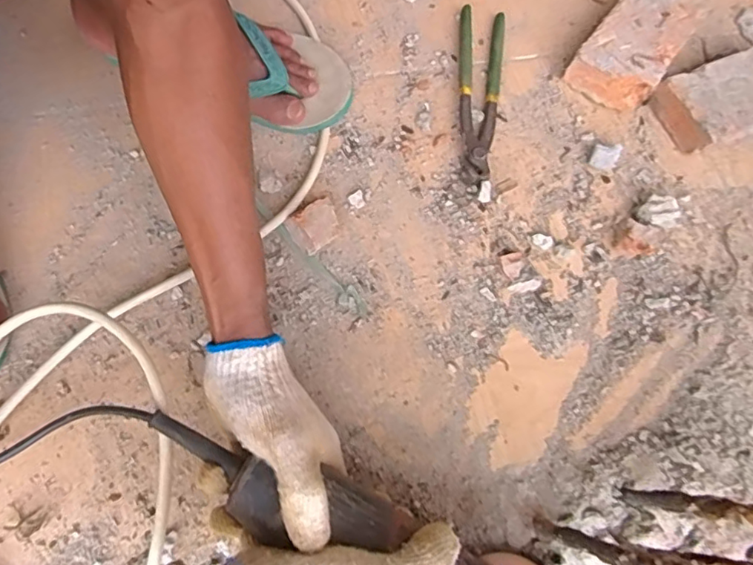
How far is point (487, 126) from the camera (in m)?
0.580
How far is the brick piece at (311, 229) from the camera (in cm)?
51.5
